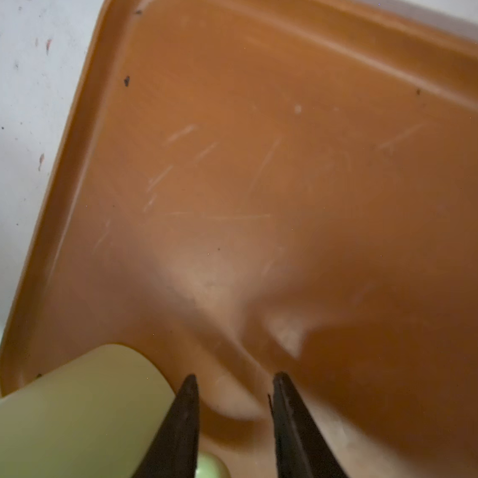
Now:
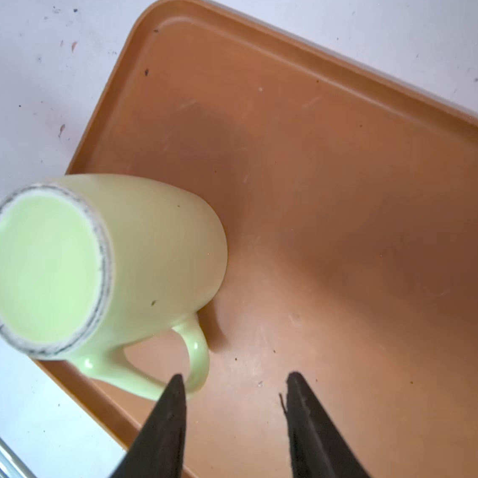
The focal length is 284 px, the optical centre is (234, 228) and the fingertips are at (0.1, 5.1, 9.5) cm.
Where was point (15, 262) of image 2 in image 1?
out of view
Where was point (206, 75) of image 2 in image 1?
[208, 84]
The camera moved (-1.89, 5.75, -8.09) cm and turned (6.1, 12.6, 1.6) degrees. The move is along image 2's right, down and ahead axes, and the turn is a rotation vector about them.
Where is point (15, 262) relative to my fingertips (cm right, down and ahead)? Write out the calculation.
Same point in image 1: out of view, so can't triangulate
Estimated depth ≈ 10.8 cm
Right of the camera = (x − centre x) × depth / focal length = (15 − 234) × 10.8 / 284 = -8.3 cm
Down from the camera = (y − centre y) × depth / focal length = (262 − 228) × 10.8 / 284 = 1.3 cm
Offset = (right, down, depth) − fingertips = (-8.3, 1.3, 10.8) − (0.1, 5.1, 9.5) = (-8.4, -3.8, 1.3) cm
Would the fingertips close on that exact spot? no
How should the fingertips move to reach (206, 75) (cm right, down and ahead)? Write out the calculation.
Same point in image 1: (208, 84)
Lens distortion: small
With the camera's turn undone = (208, 84) rotated by (-6.1, -12.6, -1.6) degrees = (142, 116)
Parallax in x = 142 − 206 = -64 px
Pixels from centre = 142 − 234 = -92 px
Depth = (focal length × move right − pixels from centre × move ahead) / parallax = (284 × (-1.89) − (-92) × (-8.09)) / (-64) = (-536.76 − 744.28) / (-64) = -1281.04 / (-64) = 20.0 cm
Right of the camera ≈ -1.9 cm
Down from the camera ≈ -10.0 cm
Offset = (right, down, depth) − fingertips = (-1.9, -10.0, 20.0) − (0.1, 5.1, 9.5) = (-2.0, -15.1, 10.5) cm
Would the fingertips close on that exact spot? no
